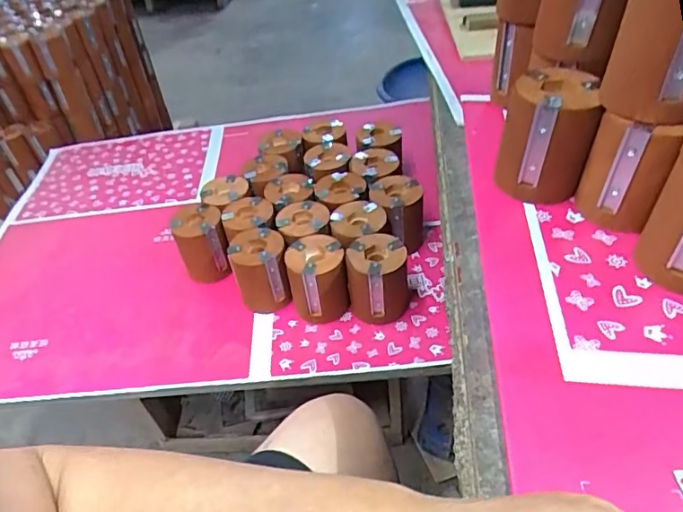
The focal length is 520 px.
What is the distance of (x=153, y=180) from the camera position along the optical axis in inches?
41.79

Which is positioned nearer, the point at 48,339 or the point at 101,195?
the point at 48,339

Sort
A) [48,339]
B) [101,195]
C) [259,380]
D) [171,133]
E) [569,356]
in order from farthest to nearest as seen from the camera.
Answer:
[171,133]
[101,195]
[48,339]
[259,380]
[569,356]

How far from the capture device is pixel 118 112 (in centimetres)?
158.3

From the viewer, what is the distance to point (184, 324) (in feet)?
2.537

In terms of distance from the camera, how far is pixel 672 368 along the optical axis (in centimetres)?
38.3

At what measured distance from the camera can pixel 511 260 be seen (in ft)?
1.544

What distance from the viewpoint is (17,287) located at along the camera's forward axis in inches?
34.33

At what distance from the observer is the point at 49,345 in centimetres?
74.3

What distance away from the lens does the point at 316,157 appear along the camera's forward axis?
0.892m

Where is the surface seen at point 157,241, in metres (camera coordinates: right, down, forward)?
(-0.327, -0.026, 0.911)

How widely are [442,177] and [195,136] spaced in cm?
76.9

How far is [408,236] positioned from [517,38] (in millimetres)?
311

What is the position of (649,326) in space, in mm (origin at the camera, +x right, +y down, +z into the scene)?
(234, 54, 411)

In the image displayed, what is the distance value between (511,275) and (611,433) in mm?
149

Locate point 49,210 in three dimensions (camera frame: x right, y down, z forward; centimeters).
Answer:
(-58.0, -9.1, 101.1)

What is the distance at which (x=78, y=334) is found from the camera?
742 millimetres

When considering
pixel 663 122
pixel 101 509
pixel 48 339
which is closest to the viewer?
pixel 101 509

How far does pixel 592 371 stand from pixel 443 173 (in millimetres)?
276

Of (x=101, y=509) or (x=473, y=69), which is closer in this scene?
(x=101, y=509)

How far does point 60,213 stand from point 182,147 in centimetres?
29.2

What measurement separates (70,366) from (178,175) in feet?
1.588

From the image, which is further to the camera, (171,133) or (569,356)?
(171,133)
